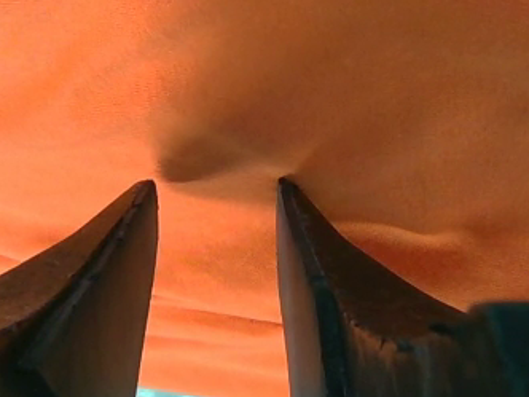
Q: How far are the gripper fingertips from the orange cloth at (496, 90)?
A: About 6.8cm
